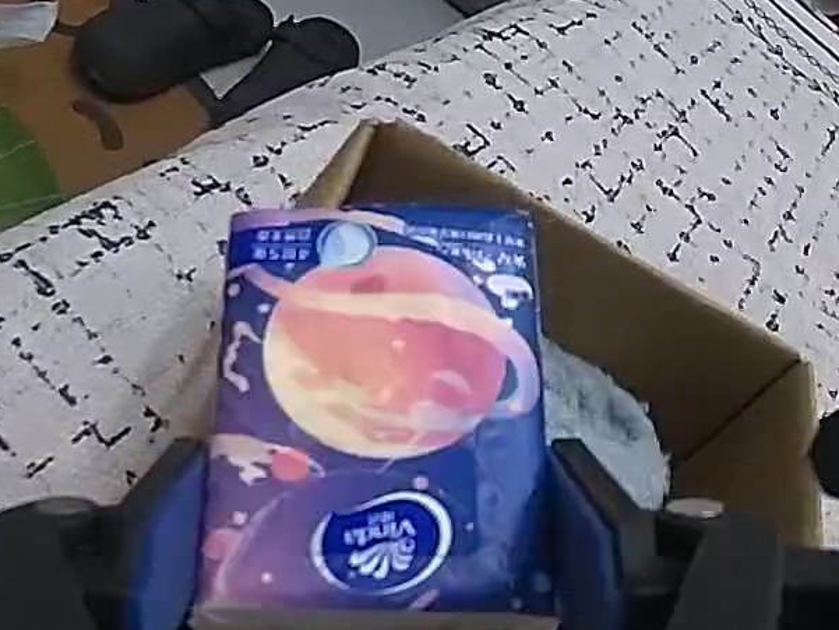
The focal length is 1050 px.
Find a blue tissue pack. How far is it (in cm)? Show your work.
Position in the image: (376, 439)
Edge pixels: (213, 425), (543, 431)
Size in pixels = √((543 − 213)² + (431 − 425)²) = 330 px
Physical size ≈ 4.8 cm
Distance = focal length × physical size / size in pixels = 1050 × 4.8 / 330 = 15.3 cm
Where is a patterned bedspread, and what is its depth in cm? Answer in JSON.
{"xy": [662, 98], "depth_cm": 56.3}
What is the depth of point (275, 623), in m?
0.14
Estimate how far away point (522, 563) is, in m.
0.14
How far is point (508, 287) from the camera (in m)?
0.16
